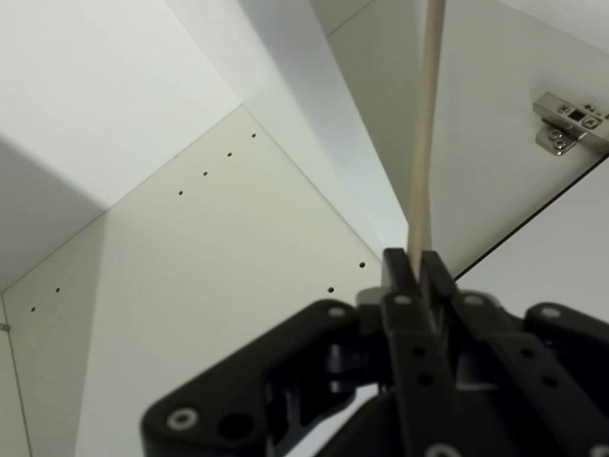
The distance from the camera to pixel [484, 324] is 0.112 m.
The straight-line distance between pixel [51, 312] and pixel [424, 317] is 0.462 m.
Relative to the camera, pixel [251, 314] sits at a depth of 0.391 m.
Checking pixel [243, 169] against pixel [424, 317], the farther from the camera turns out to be pixel [243, 169].
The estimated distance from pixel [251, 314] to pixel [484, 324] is 0.297 m.
